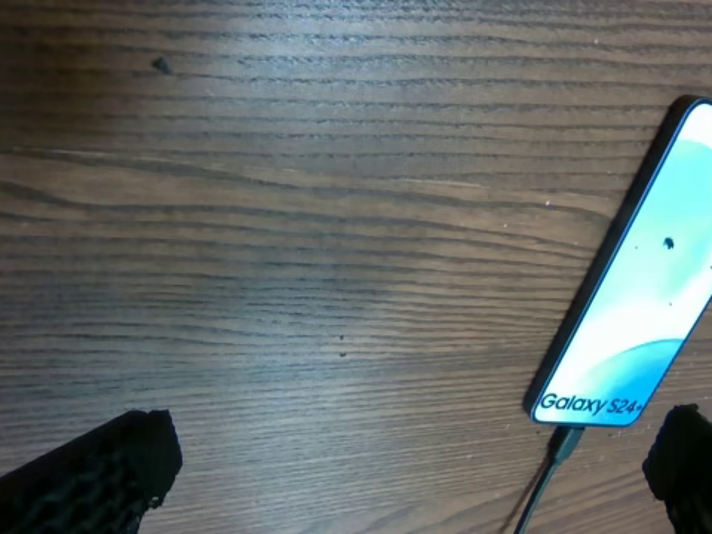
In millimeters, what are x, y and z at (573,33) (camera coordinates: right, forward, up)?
(73, 156, 79)

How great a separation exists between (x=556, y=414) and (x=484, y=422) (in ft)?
0.120

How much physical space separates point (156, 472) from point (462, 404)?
15.2 centimetres

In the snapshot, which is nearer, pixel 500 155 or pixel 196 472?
pixel 500 155

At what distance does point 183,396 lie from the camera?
0.176 metres

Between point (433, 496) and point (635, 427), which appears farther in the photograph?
point (635, 427)

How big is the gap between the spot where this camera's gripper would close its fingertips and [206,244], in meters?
0.090

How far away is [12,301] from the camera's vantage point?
0.485ft

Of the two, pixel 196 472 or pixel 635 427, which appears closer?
pixel 196 472

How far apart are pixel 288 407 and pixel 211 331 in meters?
0.046

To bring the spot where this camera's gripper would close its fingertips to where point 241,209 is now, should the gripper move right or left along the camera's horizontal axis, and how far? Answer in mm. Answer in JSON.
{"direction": "left", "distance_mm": 42}

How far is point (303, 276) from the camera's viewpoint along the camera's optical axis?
0.169 metres

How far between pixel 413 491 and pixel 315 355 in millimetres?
101

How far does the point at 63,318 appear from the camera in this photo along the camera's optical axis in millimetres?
154

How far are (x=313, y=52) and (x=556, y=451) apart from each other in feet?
0.737

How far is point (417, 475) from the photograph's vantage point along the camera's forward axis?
0.229m

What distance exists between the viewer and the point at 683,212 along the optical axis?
193 mm

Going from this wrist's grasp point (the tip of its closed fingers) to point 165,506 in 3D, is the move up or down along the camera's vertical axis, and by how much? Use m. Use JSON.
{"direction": "down", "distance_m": 0.061}

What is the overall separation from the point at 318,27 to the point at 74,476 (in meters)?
0.121

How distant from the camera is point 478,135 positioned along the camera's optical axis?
0.535 ft

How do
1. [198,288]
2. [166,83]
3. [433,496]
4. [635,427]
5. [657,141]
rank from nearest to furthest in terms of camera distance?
[166,83]
[198,288]
[657,141]
[433,496]
[635,427]

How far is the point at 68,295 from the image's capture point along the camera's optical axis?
151mm

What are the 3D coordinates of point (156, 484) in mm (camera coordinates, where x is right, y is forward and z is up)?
(-37, 94, -41)

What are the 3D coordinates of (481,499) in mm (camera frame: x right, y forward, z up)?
(67, 252, -124)

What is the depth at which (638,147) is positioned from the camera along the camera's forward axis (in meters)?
0.183

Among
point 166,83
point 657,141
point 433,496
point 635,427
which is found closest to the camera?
point 166,83

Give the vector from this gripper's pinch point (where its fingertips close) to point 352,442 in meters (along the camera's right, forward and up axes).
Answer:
(-0.008, 0.114, -0.042)
